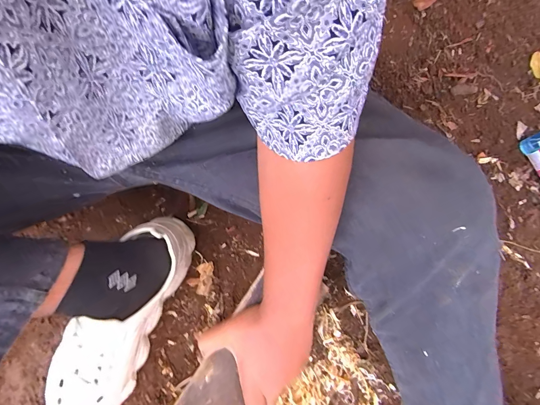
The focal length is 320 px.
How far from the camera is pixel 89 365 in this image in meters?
0.429

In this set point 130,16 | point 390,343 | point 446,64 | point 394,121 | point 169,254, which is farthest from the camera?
point 446,64

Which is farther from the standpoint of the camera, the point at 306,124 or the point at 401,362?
the point at 401,362

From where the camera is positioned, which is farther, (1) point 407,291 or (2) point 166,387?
(2) point 166,387

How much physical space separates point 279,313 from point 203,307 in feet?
0.689

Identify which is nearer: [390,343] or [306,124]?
[306,124]

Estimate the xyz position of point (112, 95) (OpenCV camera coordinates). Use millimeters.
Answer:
(-115, -79, 253)

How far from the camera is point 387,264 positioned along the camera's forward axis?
1.076 ft

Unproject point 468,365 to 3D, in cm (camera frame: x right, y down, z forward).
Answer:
(22.8, 18.7, 35.1)

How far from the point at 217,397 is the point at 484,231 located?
34.9 cm

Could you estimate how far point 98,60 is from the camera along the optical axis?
0.227 metres

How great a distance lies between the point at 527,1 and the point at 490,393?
0.833m

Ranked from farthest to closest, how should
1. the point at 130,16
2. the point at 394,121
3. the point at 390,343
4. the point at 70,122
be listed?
1. the point at 390,343
2. the point at 394,121
3. the point at 70,122
4. the point at 130,16

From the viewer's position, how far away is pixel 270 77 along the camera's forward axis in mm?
197

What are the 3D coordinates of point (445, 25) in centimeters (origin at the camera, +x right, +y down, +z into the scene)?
(37.4, -37.8, 65.7)

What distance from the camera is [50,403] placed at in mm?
437

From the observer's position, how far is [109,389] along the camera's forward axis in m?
0.435

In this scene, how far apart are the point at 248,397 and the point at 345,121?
333mm

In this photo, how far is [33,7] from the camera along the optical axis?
0.576 feet

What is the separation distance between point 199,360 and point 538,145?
2.391 ft

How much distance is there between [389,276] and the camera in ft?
1.104

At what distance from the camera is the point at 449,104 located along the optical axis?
62.8 cm

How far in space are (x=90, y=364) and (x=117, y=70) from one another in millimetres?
368
